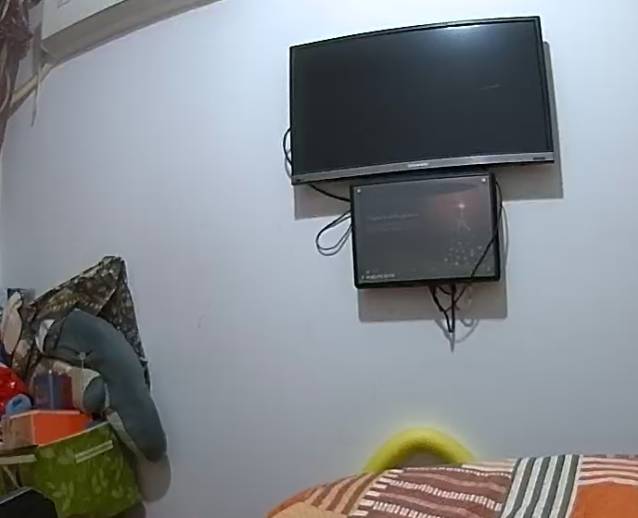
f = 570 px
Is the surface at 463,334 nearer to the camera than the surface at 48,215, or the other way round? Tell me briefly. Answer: Closer: the surface at 463,334
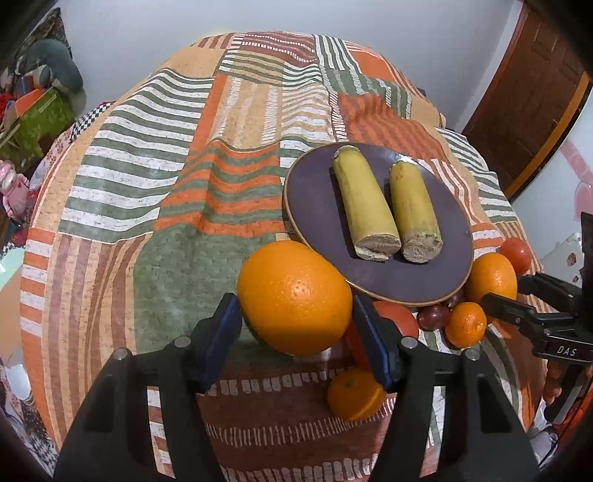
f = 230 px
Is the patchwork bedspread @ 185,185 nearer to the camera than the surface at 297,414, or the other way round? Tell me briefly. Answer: Closer: the surface at 297,414
